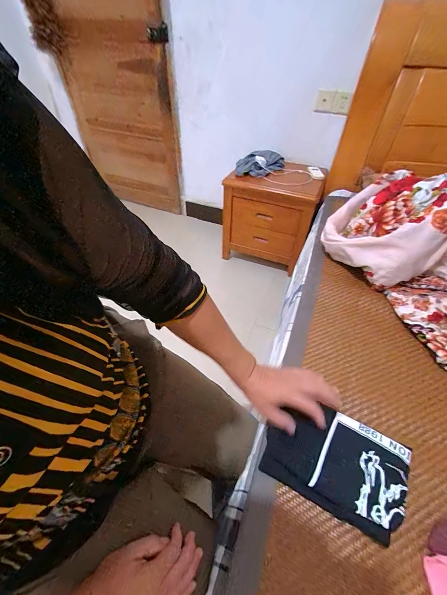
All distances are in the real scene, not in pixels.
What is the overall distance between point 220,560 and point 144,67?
2.257 metres

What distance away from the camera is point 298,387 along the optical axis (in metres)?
0.418

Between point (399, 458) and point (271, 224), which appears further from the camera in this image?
point (271, 224)

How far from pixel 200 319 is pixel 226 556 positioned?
35.1 centimetres

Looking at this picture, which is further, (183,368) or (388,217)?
(388,217)

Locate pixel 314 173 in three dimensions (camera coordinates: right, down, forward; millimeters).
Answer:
(477, -656, 1342)

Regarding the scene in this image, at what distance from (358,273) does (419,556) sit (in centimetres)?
60.0

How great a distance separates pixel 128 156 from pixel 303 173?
1404 millimetres

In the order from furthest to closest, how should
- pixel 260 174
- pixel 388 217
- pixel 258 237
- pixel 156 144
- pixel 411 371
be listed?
pixel 156 144 → pixel 258 237 → pixel 260 174 → pixel 388 217 → pixel 411 371

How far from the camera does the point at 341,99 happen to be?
120.6cm

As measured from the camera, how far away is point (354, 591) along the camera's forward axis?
34.0 cm

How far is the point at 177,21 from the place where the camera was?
4.544ft

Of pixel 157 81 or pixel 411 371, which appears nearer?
pixel 411 371

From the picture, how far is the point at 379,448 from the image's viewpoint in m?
0.411

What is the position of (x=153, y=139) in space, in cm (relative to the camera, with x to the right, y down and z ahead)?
(-51.6, -116.6, 187.3)

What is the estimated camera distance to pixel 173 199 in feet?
6.676

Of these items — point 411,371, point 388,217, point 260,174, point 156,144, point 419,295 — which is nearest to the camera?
point 411,371

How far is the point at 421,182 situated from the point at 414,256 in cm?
25.6

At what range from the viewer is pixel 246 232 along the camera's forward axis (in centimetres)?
148.0

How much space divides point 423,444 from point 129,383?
0.534 m

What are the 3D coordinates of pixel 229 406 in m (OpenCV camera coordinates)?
(0.011, 0.221, 0.515)

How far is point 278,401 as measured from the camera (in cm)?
40.9

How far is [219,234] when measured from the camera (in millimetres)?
1809
